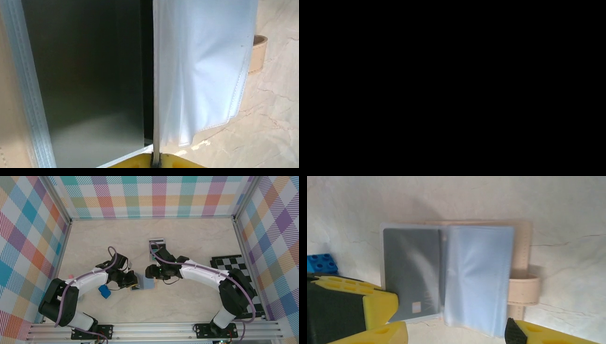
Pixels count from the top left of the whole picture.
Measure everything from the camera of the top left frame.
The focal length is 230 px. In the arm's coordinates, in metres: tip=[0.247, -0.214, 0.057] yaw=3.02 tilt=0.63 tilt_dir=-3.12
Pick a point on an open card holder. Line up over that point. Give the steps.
Open card holder: pixel (205, 53)
Spot straight below the gripper: (111, 123)
Offset right in the picture ≈ 0.056 m
Offset up in the picture ≈ 0.031 m
Picture right, in the arm's axes = (cos(yaw), sin(yaw)) = (cos(3.02), sin(3.02)) = (-0.993, 0.121)
Picture up, in the arm's axes = (-sin(yaw), cos(yaw)) = (-0.121, -0.993)
Move = offset right × picture right + offset up × picture up = 0.056 × (-0.993, 0.121) + 0.031 × (-0.121, -0.993) = (-0.059, -0.024) m
Goal = tip + move = (0.247, -0.214) + (-0.059, -0.024) = (0.188, -0.238) m
Distance to move = √((-0.059)² + (-0.024)²) = 0.064 m
Lined up before moving (within 0.02 m)? 0.064 ≥ 0.02, so no
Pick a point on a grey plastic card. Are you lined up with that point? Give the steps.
Grey plastic card: pixel (86, 83)
Spot straight below the gripper: (111, 123)
Offset right in the picture ≈ -0.011 m
Offset up in the picture ≈ 0.026 m
Picture right, in the arm's axes = (cos(yaw), sin(yaw)) = (cos(3.02), sin(3.02)) = (-0.993, 0.121)
Picture up, in the arm's axes = (-sin(yaw), cos(yaw)) = (-0.121, -0.993)
Move = offset right × picture right + offset up × picture up = -0.011 × (-0.993, 0.121) + 0.026 × (-0.121, -0.993) = (0.008, -0.027) m
Goal = tip + move = (0.247, -0.214) + (0.008, -0.027) = (0.255, -0.241) m
Distance to move = √(0.008² + (-0.027)²) = 0.028 m
Lined up (within 0.02 m)? 0.028 ≥ 0.02, so no
